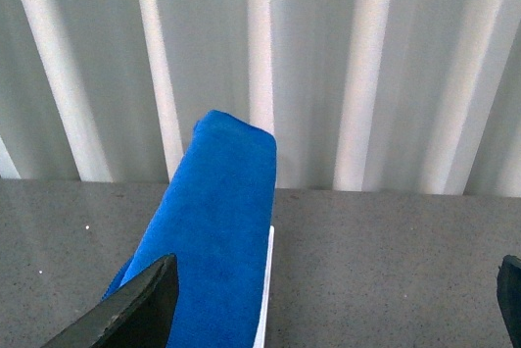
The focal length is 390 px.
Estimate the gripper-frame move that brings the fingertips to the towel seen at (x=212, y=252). 3.1 in left / 5.1 in down / 6.6 in forward
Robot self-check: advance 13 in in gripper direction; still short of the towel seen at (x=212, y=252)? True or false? false
